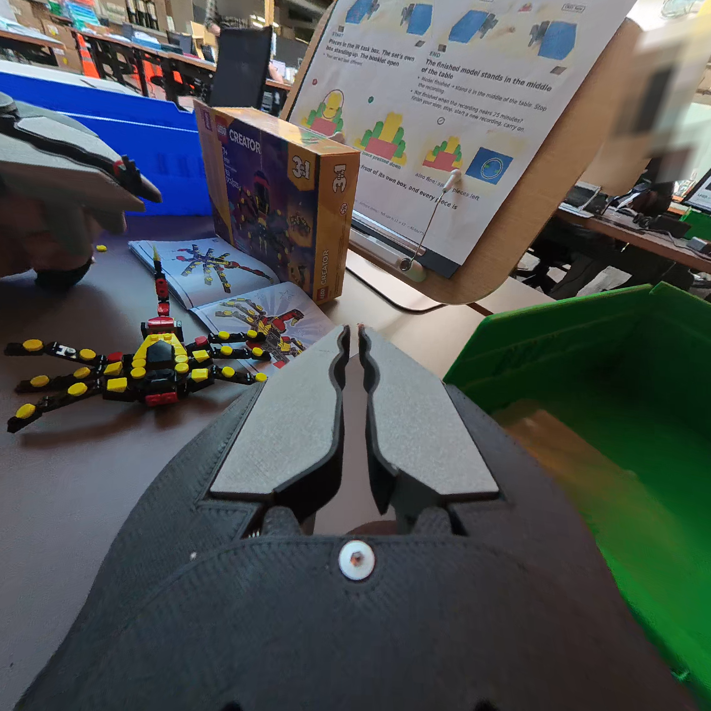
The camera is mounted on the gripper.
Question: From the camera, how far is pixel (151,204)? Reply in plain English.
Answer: I'd say 389 millimeters.

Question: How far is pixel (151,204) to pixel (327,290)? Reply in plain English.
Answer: Around 279 millimeters, point to point.

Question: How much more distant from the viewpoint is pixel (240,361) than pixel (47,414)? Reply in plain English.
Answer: 63 millimeters farther.

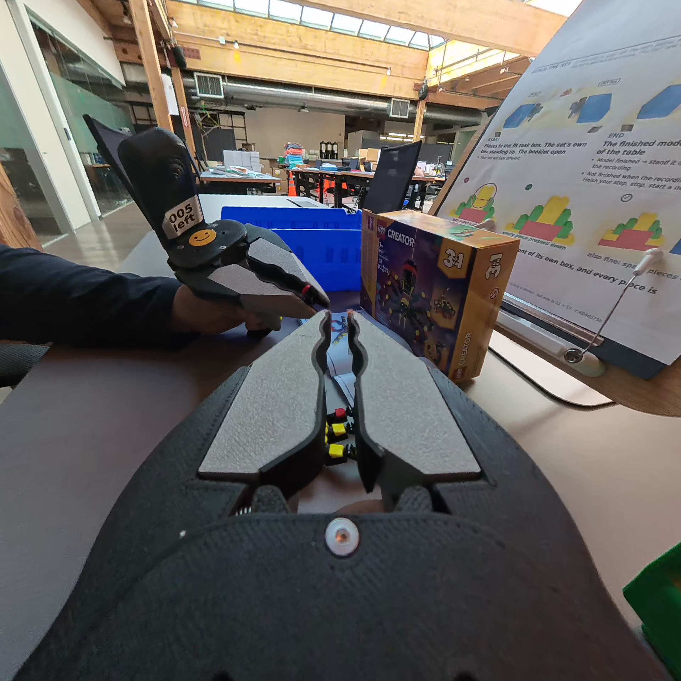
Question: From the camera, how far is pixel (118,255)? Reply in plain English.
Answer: I'd say 3104 millimeters.

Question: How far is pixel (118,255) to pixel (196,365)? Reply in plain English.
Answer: Around 3725 millimeters, point to point.

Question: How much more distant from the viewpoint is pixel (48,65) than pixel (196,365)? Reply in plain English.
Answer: 3587 millimeters farther.

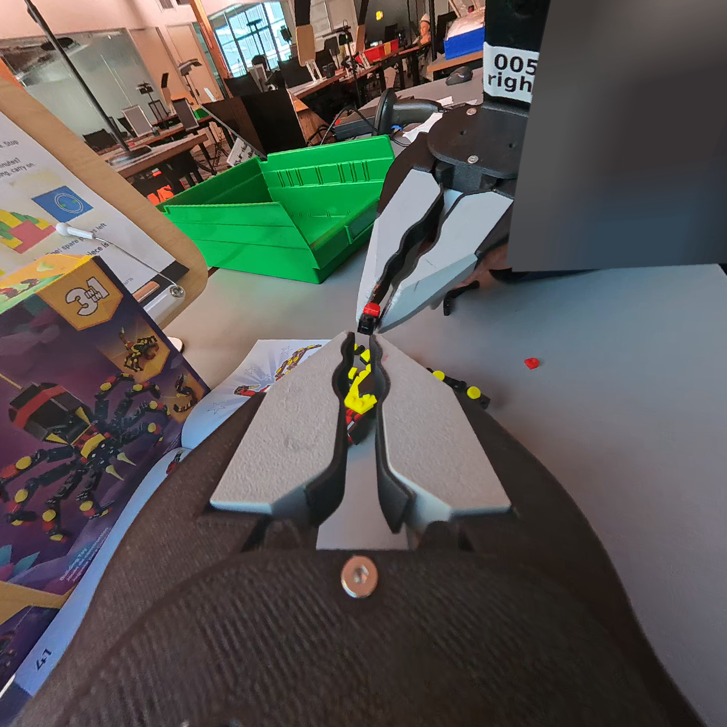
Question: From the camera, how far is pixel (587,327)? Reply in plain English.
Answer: I'd say 233 millimeters.

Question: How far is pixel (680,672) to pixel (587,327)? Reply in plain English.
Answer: Around 193 millimeters, point to point.

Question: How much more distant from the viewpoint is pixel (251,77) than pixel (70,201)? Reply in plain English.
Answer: 2796 millimeters farther.

